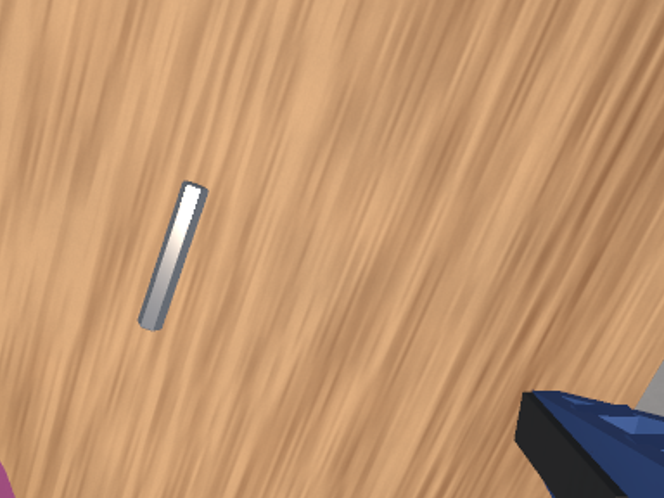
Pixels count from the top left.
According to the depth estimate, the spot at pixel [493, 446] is 201 mm from the camera.
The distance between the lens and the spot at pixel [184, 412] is 187 mm.
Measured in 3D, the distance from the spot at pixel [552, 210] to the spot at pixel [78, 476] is 205 mm.
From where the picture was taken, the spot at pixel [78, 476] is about 188 mm away.
